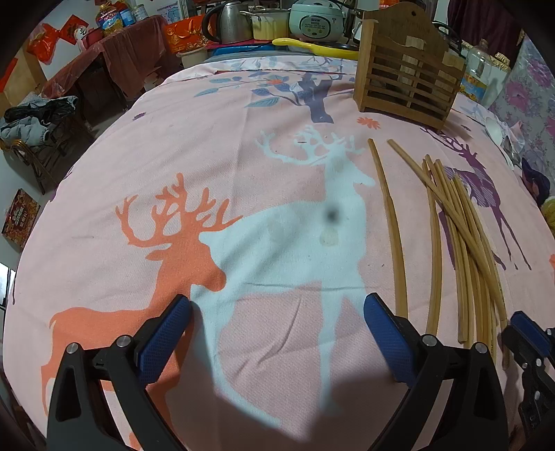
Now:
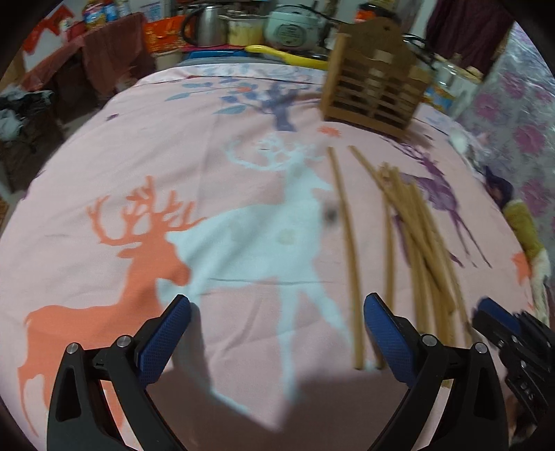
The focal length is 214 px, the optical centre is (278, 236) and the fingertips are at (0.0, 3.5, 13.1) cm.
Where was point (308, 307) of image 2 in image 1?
[351, 315]
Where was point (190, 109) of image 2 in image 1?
[218, 104]
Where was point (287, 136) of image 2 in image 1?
[324, 128]
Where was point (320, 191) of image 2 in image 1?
[363, 187]
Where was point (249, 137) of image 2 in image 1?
[284, 130]
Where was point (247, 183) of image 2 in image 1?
[285, 178]
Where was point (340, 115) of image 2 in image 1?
[377, 105]
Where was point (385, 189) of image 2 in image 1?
[428, 184]
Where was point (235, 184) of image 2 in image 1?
[272, 180]
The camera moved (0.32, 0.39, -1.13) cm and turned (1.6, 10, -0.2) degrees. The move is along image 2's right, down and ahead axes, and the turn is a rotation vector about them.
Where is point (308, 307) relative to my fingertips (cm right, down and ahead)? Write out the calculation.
Same point in image 1: (351, 315)
Lens distortion: too large to triangulate
Estimated depth ~ 12.3 cm
Right of the camera ~ 1.8 cm
Down from the camera ~ 4.3 cm
Offset = (right, down, depth) - fingertips = (1.8, 4.3, 12.3) - (0.0, 3.5, 13.1) = (1.8, 0.8, -0.8) cm
Would closing now pinch that exact spot? yes
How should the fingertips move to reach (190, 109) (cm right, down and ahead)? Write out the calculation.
Same point in image 1: (218, 104)
Lens distortion: too large to triangulate
Estimated depth ~ 22.8 cm
Right of the camera ~ -11.6 cm
Down from the camera ~ -16.6 cm
Offset = (right, down, depth) - fingertips = (-11.6, -16.6, 22.8) - (0.0, 3.5, 13.1) = (-11.6, -20.1, 9.7) cm
Would closing now pinch that exact spot? no
